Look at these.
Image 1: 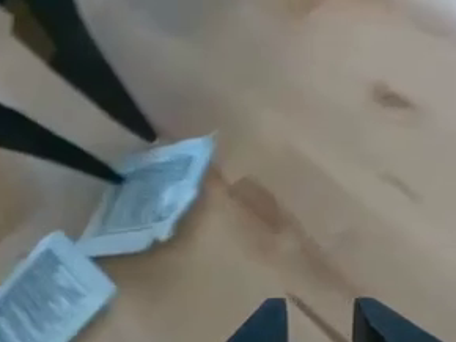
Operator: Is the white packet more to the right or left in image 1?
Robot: left
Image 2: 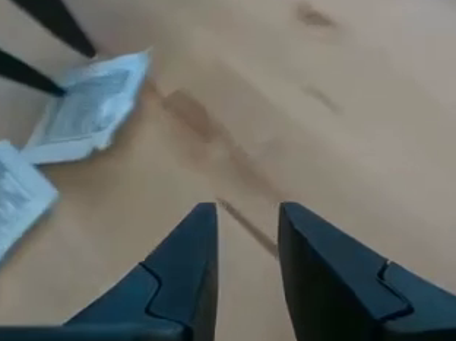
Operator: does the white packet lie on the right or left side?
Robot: left
